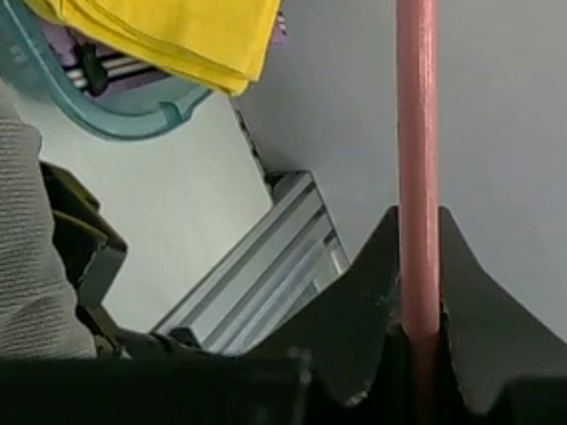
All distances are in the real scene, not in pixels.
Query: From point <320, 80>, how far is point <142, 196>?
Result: Best guess: 0.200 meters.
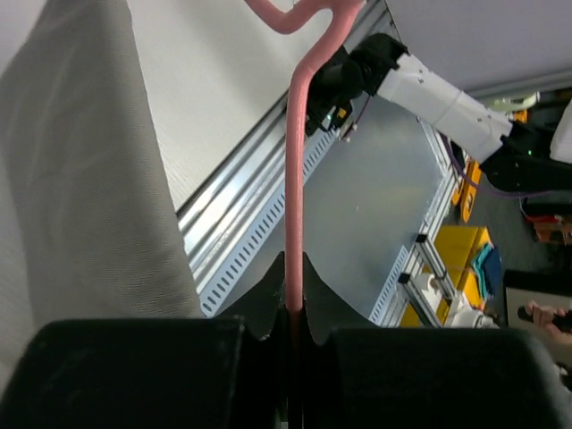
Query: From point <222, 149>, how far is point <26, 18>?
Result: Best guess: 0.246 meters.
